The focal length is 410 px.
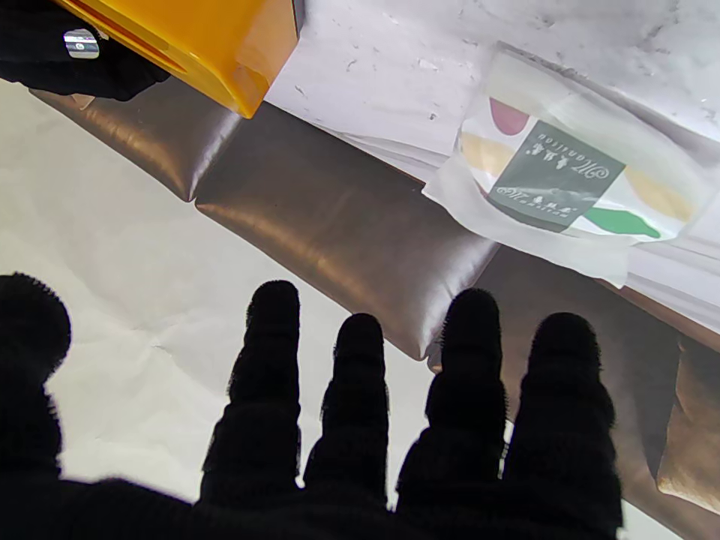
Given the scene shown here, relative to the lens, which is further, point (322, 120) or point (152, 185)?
point (152, 185)

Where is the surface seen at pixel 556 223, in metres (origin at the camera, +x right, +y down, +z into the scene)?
(0.099, -0.023, 0.214)

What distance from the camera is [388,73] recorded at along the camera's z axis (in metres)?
0.282

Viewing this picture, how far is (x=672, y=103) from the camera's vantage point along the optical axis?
0.172 metres

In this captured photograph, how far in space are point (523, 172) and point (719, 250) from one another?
0.528 ft

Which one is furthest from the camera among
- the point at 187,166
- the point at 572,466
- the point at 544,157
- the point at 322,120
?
the point at 187,166

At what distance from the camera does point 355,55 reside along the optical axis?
11.25 inches

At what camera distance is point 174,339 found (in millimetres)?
546

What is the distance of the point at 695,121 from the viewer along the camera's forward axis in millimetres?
174

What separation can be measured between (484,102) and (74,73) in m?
0.258

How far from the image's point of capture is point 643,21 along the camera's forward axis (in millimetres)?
144

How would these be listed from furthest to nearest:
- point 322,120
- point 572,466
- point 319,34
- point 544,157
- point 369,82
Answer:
point 322,120
point 369,82
point 319,34
point 544,157
point 572,466

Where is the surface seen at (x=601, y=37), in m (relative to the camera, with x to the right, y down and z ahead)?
(0.090, -0.087, 0.160)

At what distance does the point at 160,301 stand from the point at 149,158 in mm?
217

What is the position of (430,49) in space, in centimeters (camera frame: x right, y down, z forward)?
(3.8, -12.1, 22.9)

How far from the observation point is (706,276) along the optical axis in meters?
0.315

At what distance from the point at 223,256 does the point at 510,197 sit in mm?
431

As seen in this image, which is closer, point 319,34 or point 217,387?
point 319,34

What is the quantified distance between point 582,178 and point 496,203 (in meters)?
0.039

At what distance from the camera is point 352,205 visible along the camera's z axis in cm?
53.1

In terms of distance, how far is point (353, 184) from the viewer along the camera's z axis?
0.535 metres

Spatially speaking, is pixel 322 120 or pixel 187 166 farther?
pixel 187 166

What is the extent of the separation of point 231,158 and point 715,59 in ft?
1.746
